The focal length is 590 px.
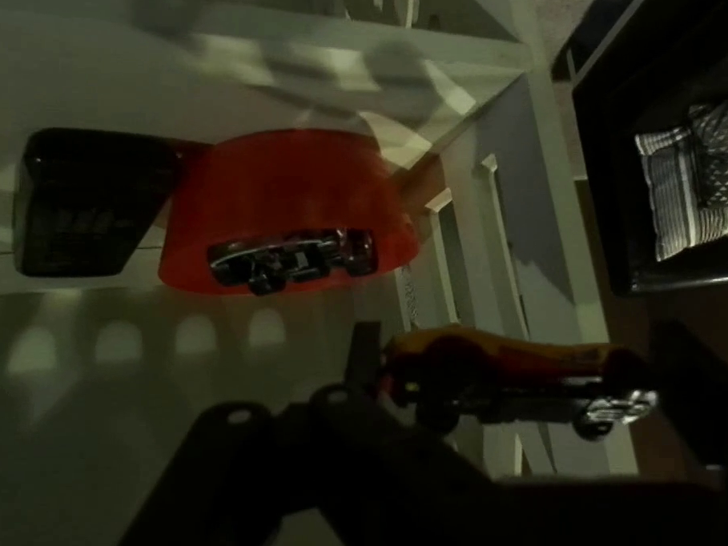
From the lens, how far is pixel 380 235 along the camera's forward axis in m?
0.261

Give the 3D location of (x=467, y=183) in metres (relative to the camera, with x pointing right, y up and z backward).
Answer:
(0.047, 0.041, -0.266)

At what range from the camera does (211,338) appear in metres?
0.381

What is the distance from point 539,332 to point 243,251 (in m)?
0.121

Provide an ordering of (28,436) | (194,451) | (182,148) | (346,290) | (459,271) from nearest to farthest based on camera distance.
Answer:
(194,451) → (182,148) → (459,271) → (28,436) → (346,290)

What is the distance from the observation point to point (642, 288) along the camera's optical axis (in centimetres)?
129.0

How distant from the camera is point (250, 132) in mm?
241

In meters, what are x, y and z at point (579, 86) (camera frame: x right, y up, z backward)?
(0.530, 0.460, -1.410)

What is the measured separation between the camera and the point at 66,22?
169 mm

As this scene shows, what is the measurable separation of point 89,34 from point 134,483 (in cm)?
26.1

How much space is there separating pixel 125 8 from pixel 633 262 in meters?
1.298

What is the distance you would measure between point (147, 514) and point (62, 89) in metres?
0.157

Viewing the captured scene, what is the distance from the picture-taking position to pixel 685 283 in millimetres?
1293

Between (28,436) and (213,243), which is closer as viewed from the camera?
(213,243)

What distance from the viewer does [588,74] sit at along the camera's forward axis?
1361 mm

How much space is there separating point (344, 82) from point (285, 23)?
3.1 cm

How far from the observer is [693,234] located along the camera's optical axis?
124.6cm

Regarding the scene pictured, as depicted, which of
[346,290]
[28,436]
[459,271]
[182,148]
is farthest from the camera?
[346,290]

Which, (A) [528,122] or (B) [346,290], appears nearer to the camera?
(A) [528,122]

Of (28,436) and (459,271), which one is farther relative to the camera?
(28,436)

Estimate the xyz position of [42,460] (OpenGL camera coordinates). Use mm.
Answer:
(-175, -103, -335)

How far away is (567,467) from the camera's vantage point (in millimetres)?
213

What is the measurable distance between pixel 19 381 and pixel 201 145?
192 millimetres
